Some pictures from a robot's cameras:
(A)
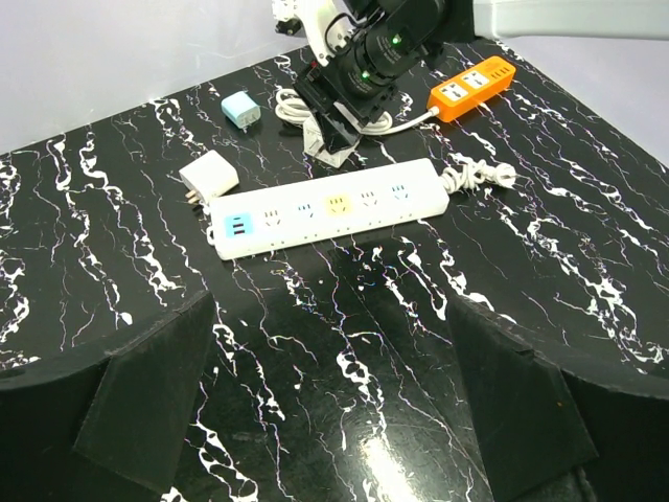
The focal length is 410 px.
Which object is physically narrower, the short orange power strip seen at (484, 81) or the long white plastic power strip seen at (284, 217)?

the short orange power strip

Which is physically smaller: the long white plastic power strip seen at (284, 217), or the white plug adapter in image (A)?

the white plug adapter

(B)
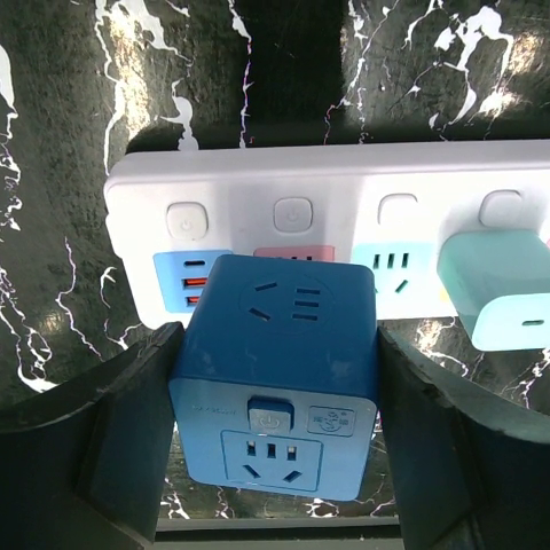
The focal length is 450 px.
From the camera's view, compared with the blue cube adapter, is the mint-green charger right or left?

right

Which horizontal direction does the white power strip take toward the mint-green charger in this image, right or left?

right

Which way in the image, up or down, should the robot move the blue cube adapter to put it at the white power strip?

up

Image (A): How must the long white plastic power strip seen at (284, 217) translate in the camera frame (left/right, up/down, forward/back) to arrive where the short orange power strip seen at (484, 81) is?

right by 11.8 inches, then up by 9.0 inches, then forward by 5.4 inches

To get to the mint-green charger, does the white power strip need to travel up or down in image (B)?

down

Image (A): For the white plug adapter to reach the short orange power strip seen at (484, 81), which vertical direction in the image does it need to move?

up

